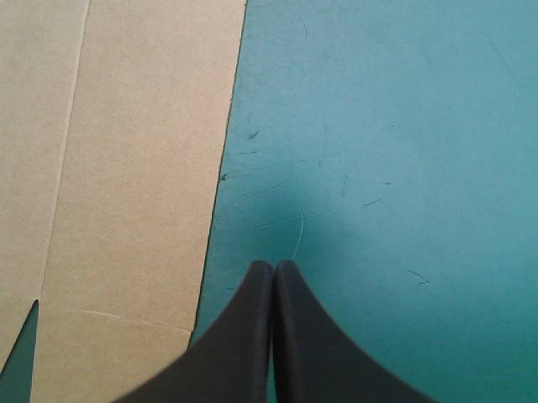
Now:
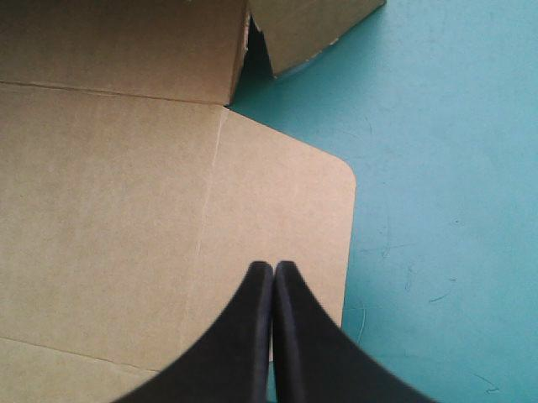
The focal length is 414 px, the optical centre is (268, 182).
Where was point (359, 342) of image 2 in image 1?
[298, 249]
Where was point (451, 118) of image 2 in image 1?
[388, 18]
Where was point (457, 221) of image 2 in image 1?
[393, 125]
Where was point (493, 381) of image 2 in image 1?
[424, 275]
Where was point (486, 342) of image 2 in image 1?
[417, 240]
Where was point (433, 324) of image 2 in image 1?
[368, 227]
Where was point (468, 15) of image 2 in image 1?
out of view
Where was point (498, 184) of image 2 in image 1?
[433, 85]
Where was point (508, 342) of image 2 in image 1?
[438, 238]
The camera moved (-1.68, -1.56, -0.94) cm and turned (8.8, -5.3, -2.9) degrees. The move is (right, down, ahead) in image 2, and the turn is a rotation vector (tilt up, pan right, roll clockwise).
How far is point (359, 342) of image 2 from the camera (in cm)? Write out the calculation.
In image 1: (298, 249)
Lens distortion: small
With the camera's turn undone = (298, 249) rotated by (-8.8, 5.3, 2.9) degrees = (334, 320)
Parallax in x = 334 − 359 = -25 px
Pixels from centre = 334 − 268 = 66 px
Depth = (focal length × move right − pixels from centre × move ahead) / parallax = (414 × (-1.68) − 66 × (-0.94)) / (-25) = (-695.52 − (-62.04)) / (-25) = -633.48 / (-25) = 25.3 cm
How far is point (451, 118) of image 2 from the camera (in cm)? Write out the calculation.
In image 1: (388, 18)
Lens distortion: small
With the camera's turn undone = (388, 18) rotated by (-8.8, 5.3, 2.9) degrees = (431, 91)
Parallax in y = 91 − 118 = -27 px
Pixels from centre = 91 − 182 = -91 px
Depth = (focal length × move down − pixels from centre × move ahead) / parallax = (414 × (-1.56) − (-91) × (-0.94)) / (-27) = (-645.84 − 85.54) / (-27) = -731.38 / (-27) = 27.1 cm
